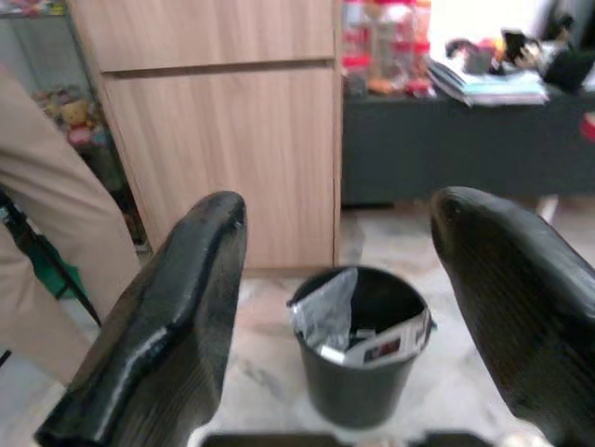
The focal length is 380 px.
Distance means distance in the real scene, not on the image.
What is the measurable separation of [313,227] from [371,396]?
470mm

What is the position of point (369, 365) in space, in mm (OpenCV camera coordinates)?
(149, 296, 765)

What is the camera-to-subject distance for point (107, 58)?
824mm

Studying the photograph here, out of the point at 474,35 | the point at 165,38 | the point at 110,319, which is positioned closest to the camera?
the point at 110,319

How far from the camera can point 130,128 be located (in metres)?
0.91

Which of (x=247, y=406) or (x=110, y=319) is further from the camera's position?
(x=247, y=406)

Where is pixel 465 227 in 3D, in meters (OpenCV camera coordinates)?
(0.037, 0.002, 0.083)

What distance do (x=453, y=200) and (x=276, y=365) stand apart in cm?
98.9

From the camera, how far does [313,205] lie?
103.4cm

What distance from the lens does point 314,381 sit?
810 millimetres

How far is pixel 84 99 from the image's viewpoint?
1166 millimetres

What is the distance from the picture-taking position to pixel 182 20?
2.558 feet

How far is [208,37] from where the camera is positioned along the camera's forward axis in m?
0.80

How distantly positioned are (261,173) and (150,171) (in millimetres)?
286

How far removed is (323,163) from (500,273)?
0.91 metres

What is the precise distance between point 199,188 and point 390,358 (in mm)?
623

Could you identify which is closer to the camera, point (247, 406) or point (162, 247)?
point (162, 247)

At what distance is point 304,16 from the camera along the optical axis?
0.78 meters

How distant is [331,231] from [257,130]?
14.03 inches

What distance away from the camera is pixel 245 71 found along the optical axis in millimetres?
840

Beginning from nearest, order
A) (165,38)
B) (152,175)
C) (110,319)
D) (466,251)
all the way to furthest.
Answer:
(110,319) → (466,251) → (165,38) → (152,175)

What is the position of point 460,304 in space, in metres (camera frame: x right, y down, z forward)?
(0.039, 0.020, 0.088)

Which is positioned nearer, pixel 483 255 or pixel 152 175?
pixel 483 255
